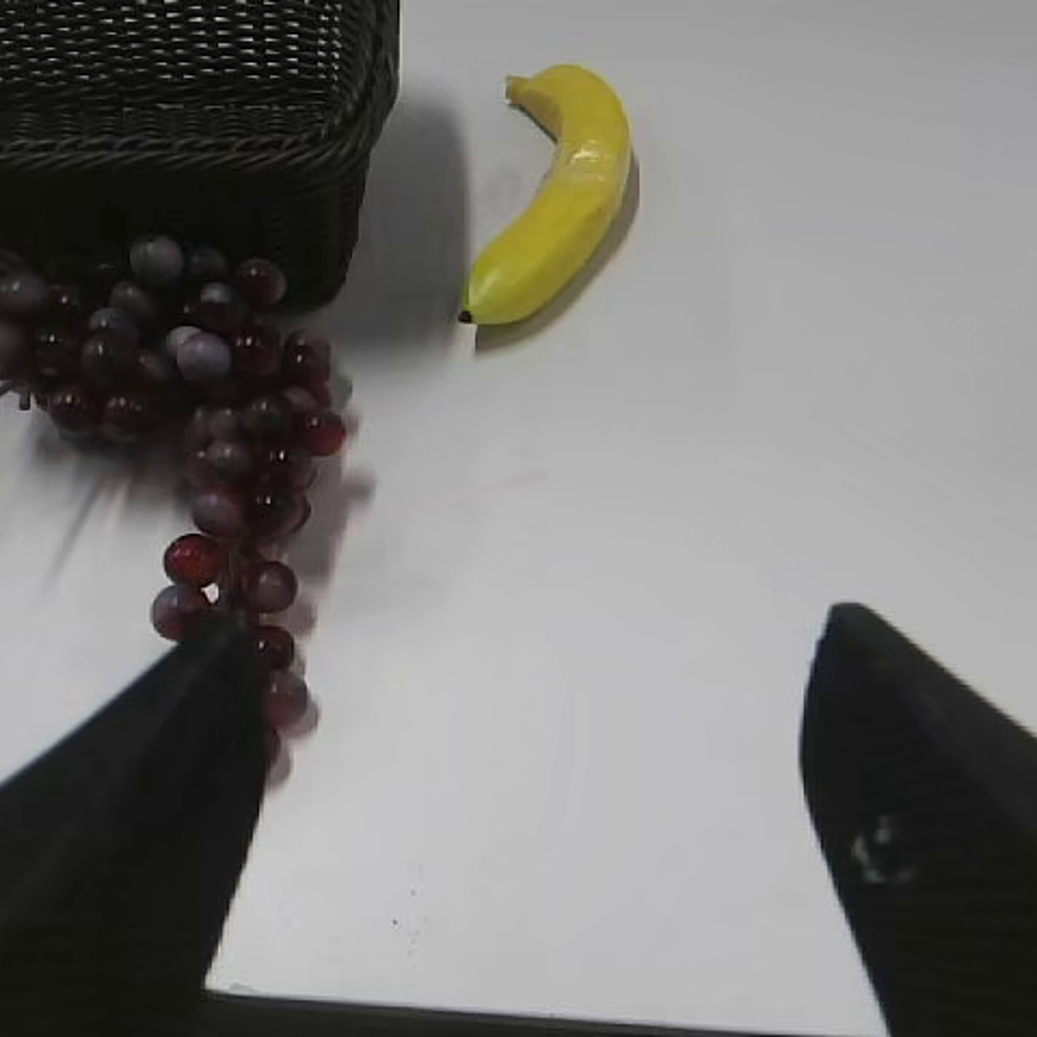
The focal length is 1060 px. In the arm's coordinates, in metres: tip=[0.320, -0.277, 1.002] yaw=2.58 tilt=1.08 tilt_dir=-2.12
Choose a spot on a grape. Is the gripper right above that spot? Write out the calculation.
Grape: pixel (182, 413)
Where the gripper would land: below the image
Gap right in the image ≈ -0.126 m
Gap up in the image ≈ 0.194 m
Image right, in the arm's axes = (cos(yaw), sin(yaw)) = (cos(2.58), sin(2.58)) = (-0.846, 0.533)
Image up, in the arm's axes = (-sin(yaw), cos(yaw)) = (-0.533, -0.846)
Move = gap right · image right + gap up · image up = -0.126 · (-0.846, 0.533) + 0.194 · (-0.533, -0.846) = (0.003, -0.231) m
Goal = tip + move = (0.320, -0.277) + (0.003, -0.231) = (0.323, -0.508) m
Length of the move = √(0.003² + (-0.231)²) = 0.231 m
Lined up (within 0.02 m)? 0.231 ≥ 0.02, so no
